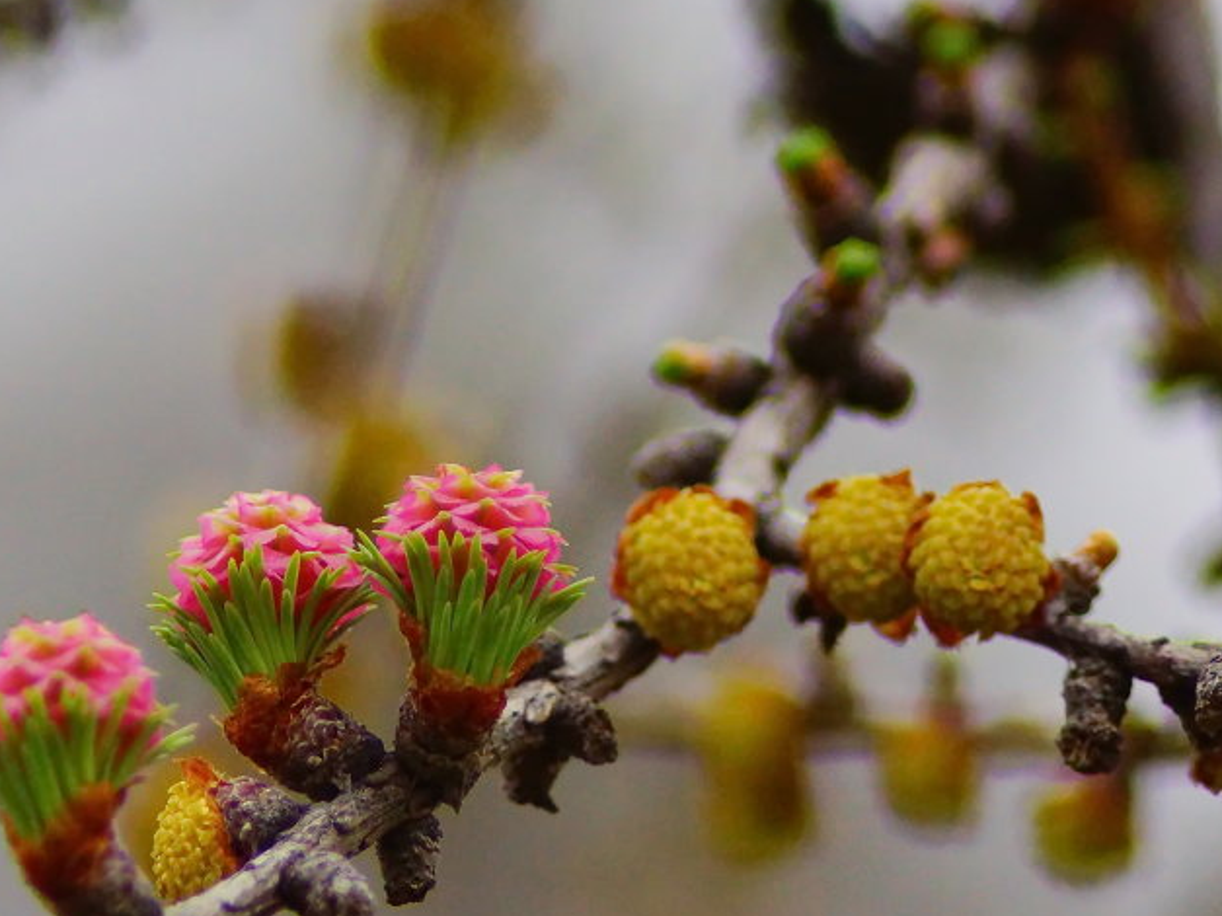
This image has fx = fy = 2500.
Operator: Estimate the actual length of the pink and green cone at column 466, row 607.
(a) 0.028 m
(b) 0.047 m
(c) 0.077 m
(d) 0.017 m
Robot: d
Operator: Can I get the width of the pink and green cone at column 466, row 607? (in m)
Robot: 0.010 m
